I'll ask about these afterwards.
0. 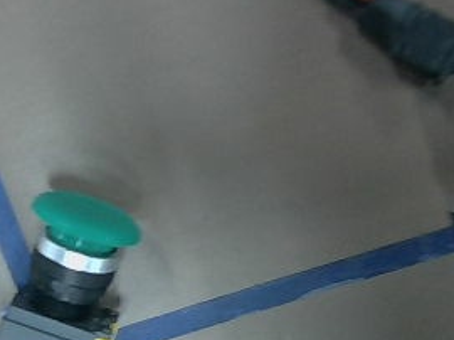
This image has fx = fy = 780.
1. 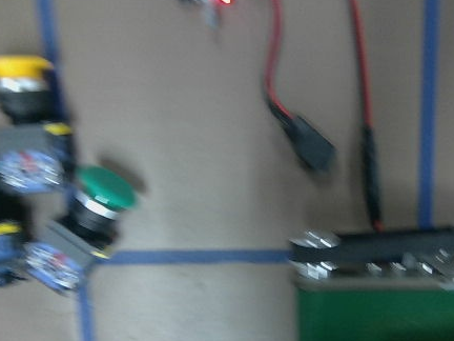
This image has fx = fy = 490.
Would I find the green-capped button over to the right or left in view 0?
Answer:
left
